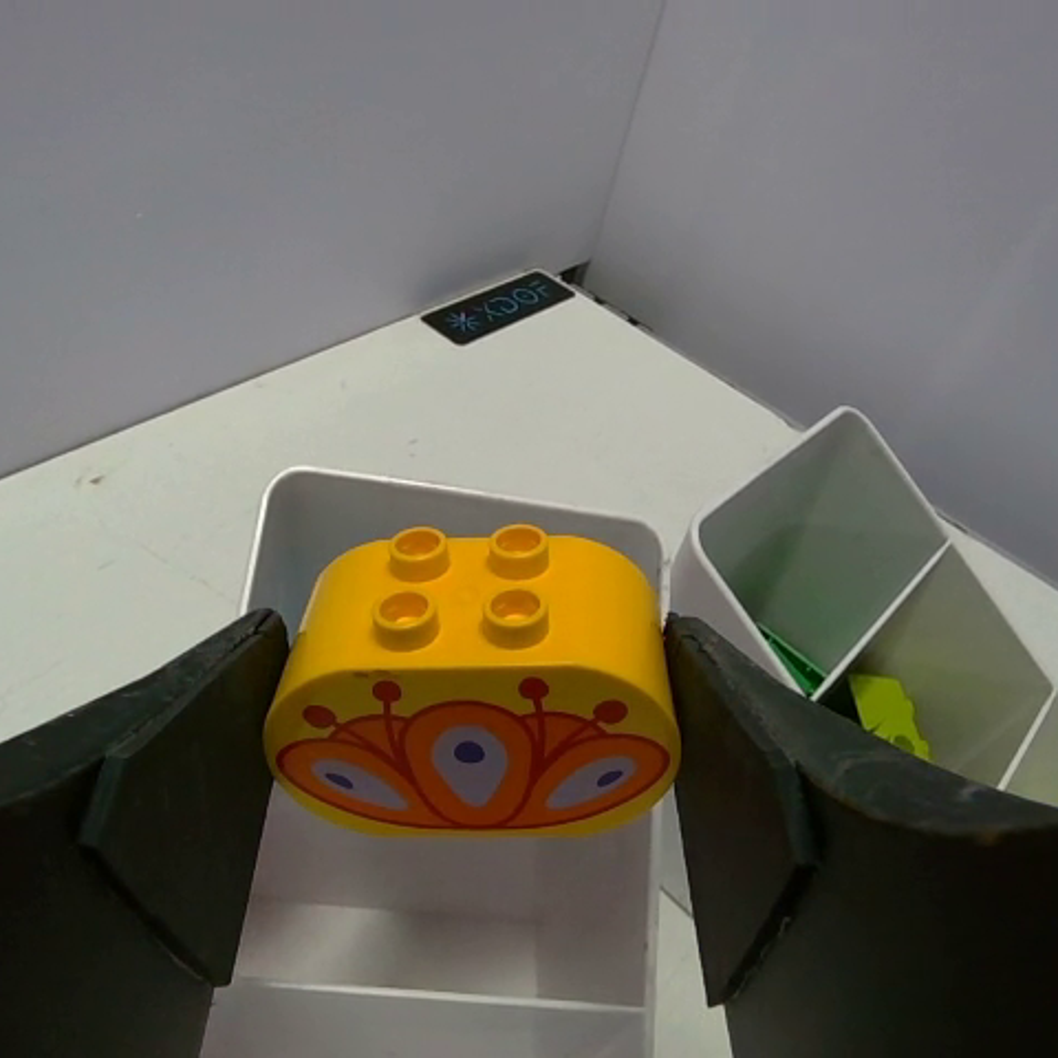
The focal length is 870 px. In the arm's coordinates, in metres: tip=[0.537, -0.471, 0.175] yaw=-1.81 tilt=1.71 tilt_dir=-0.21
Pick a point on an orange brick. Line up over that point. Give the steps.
Orange brick: pixel (472, 640)
Going straight down, the gripper lands at: (474, 634)
Offset right in the picture ≈ -0.003 m
Offset up in the picture ≈ -0.017 m
Picture right, in the arm's axes = (cos(yaw), sin(yaw)) = (cos(-1.81), sin(-1.81)) = (-0.237, -0.972)
Picture up, in the arm's axes = (-sin(yaw), cos(yaw)) = (0.972, -0.237)
Move = offset right × picture right + offset up × picture up = -0.003 × (-0.237, -0.972) + (-0.017) × (0.972, -0.237) = (-0.016, 0.007) m
New position = tip + move = (0.537, -0.471) + (-0.016, 0.007) = (0.521, -0.464) m
Distance to move = √((-0.016)² + 0.007²) = 0.017 m
Lined up already (within 0.02 m)? 0.017 < 0.02, so yes
